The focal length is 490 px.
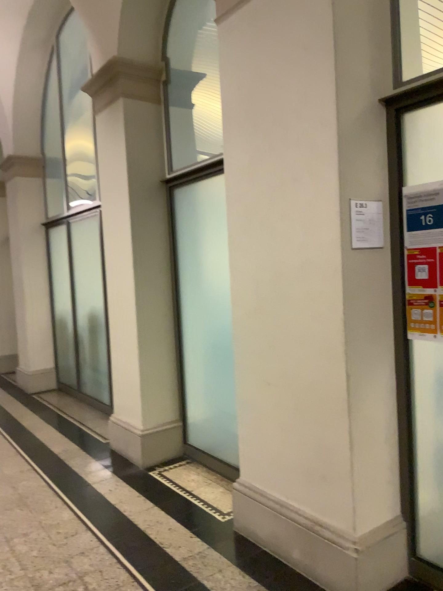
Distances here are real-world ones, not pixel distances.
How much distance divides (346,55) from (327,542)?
7.00 feet

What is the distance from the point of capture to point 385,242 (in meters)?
2.21

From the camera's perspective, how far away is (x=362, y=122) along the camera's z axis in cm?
216

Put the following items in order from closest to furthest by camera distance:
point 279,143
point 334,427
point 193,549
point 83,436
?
1. point 334,427
2. point 279,143
3. point 193,549
4. point 83,436

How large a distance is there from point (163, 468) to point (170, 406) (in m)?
0.47

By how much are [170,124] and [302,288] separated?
7.16ft

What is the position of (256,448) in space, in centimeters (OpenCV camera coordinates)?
(19, 86, 266)

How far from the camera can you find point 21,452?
4121 millimetres

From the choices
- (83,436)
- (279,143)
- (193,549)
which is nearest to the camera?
(279,143)

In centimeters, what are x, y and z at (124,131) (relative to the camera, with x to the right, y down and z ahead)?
(-75, -123, 383)

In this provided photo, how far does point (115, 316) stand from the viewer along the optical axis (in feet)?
13.3

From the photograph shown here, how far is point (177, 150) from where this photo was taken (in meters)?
3.97

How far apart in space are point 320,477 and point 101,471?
2.01 meters

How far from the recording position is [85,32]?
12.8 feet

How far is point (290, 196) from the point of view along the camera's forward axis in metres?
2.31

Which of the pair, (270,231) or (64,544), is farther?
(64,544)

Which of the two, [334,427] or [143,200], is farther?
[143,200]

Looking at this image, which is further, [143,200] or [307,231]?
[143,200]

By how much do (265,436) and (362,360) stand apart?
742mm

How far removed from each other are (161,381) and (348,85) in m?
2.58

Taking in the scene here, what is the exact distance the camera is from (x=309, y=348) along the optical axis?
7.50 ft

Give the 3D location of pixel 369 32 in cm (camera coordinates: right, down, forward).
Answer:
(66, -114, 218)

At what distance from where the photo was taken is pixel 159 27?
3.77 meters
